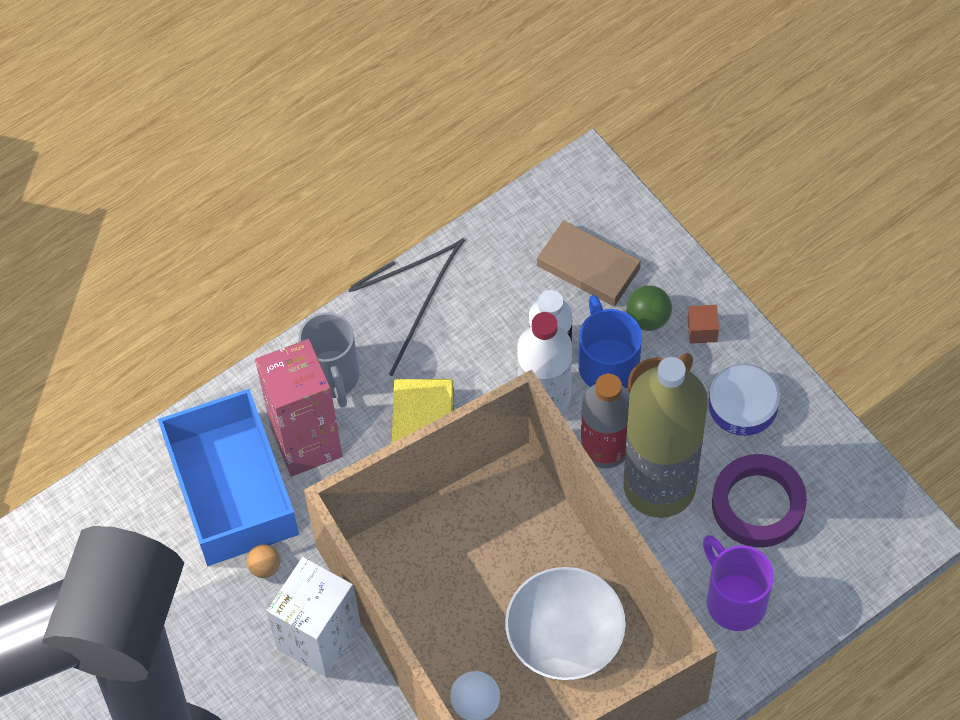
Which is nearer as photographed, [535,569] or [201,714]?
[201,714]

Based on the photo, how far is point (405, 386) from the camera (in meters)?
3.012

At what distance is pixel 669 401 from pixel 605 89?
1517mm

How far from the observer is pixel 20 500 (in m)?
3.849

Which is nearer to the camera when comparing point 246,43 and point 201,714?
point 201,714

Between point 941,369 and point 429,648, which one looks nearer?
point 429,648

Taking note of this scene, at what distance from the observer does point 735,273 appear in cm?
400.0

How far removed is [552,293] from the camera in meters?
2.969

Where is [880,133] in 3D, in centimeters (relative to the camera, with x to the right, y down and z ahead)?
(66.5, -37.6, 411.3)

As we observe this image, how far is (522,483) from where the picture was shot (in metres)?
2.988

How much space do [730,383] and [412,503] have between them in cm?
41.2

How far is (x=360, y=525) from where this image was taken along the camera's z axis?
2946 mm

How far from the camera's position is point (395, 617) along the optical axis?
2.915m

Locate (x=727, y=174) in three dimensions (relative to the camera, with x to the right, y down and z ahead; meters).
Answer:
(0.408, -0.306, 4.084)

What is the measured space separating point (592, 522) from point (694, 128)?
1.366m

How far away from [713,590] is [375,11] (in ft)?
5.597

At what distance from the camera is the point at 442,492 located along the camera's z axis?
9.794 feet
